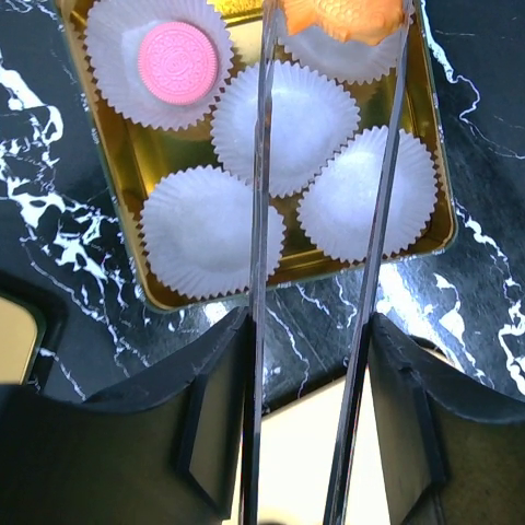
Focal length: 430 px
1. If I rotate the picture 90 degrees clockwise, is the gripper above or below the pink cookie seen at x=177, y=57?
below
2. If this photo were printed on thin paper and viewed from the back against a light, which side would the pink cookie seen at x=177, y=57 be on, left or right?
right
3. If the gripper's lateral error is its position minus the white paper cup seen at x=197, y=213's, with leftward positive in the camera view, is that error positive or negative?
negative
